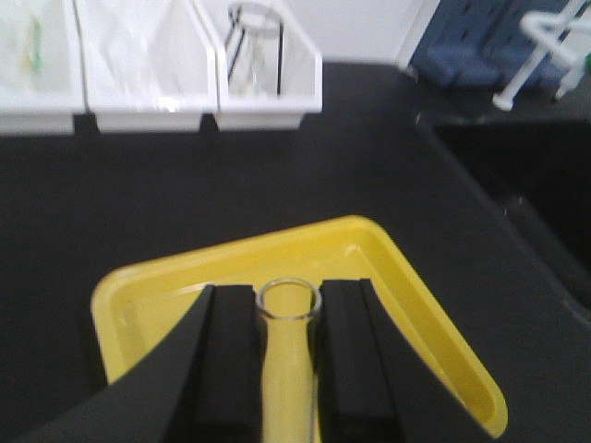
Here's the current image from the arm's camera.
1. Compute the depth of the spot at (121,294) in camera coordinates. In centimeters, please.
The camera is separated from the spot at (121,294) by 40.6 centimeters.
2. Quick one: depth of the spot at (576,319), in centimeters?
The range from the camera to the spot at (576,319) is 57.5 centimeters.
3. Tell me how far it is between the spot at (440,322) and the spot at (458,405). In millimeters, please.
A string stretched from the spot at (440,322) to the spot at (458,405) would measure 432 millimeters.
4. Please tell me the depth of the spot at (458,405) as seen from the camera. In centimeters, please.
Along the camera's viewing axis, the spot at (458,405) is 7.4 centimeters out.
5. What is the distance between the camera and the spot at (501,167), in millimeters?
The camera sees the spot at (501,167) at a depth of 1009 millimeters.
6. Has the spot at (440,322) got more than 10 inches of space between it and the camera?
Yes.
